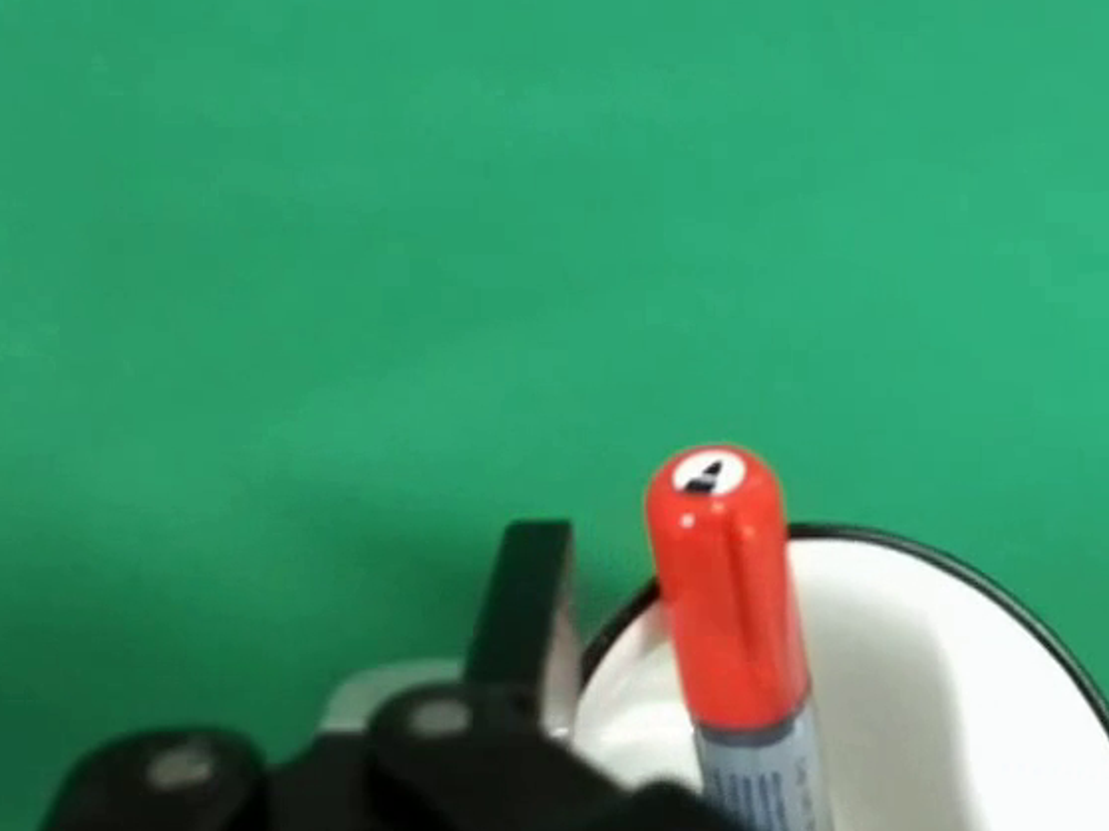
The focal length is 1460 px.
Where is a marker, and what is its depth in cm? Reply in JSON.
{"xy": [708, 503], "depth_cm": 17.7}
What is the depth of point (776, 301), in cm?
32.5
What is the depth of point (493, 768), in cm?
10.8
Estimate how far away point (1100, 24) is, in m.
0.404
